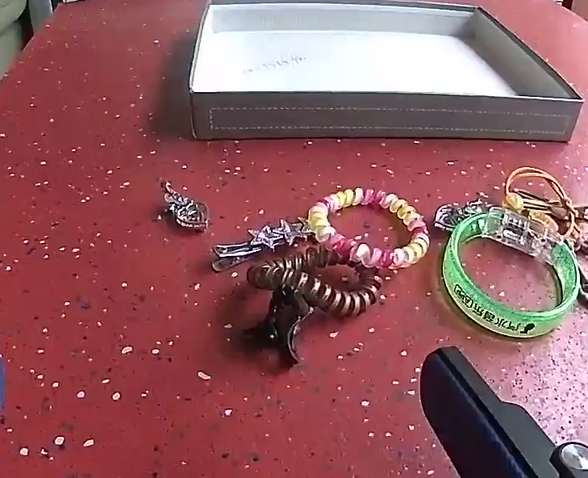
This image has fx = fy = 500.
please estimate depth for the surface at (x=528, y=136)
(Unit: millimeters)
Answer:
Around 337 millimeters
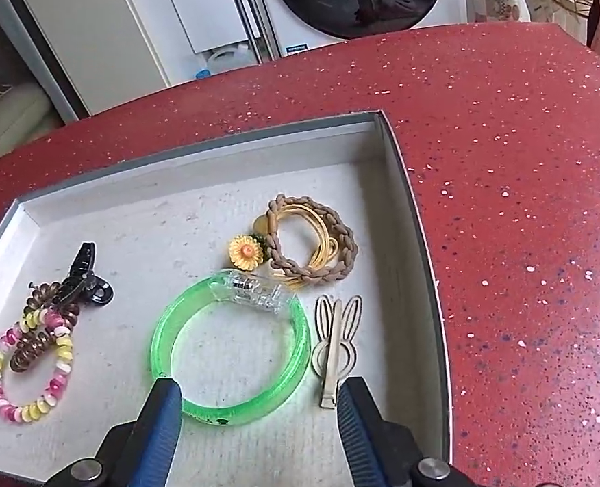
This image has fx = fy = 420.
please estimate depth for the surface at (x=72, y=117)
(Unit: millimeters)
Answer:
Around 1059 millimeters
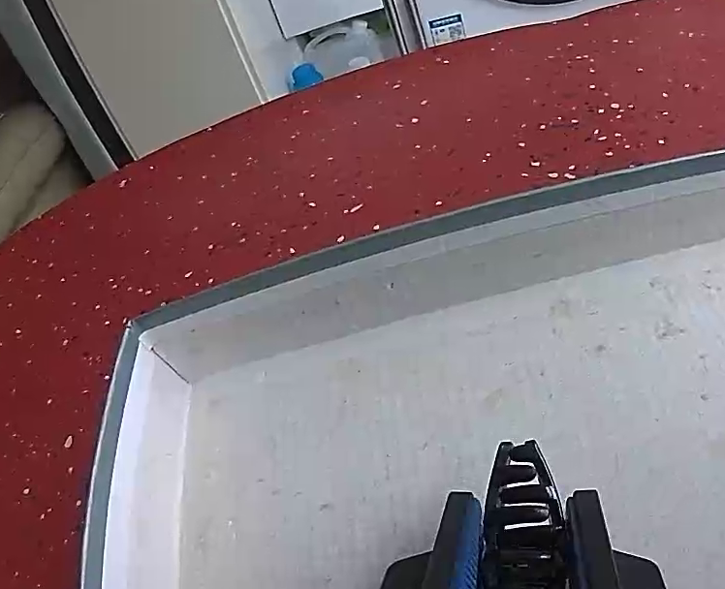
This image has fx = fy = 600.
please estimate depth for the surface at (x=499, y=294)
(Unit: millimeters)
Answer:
Around 180 millimeters
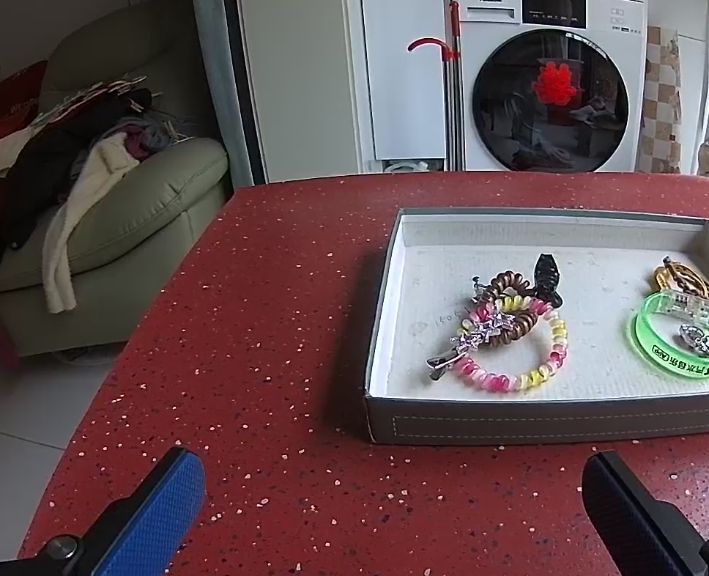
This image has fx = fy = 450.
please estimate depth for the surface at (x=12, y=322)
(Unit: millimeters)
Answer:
Around 995 millimeters
